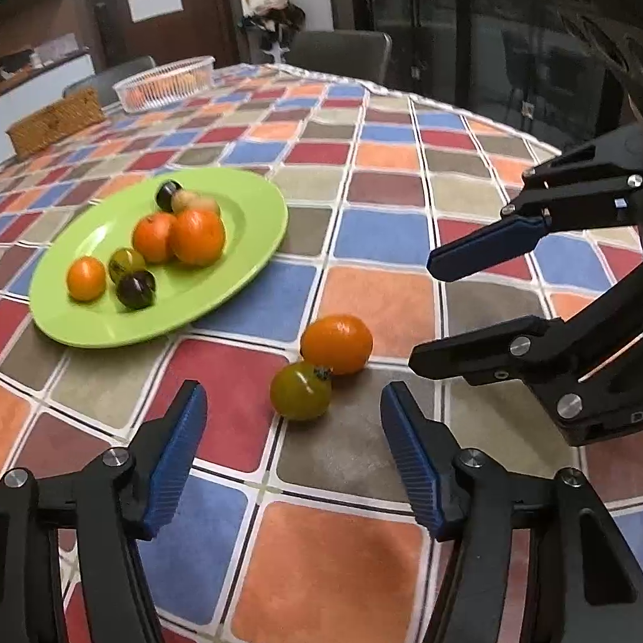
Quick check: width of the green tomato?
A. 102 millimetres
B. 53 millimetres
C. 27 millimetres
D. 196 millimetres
C. 27 millimetres
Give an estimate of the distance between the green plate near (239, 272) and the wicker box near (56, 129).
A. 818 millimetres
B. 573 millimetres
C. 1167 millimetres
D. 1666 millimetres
A. 818 millimetres
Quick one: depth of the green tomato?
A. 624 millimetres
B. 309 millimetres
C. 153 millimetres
C. 153 millimetres
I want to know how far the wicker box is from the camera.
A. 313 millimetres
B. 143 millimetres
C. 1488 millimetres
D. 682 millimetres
D. 682 millimetres
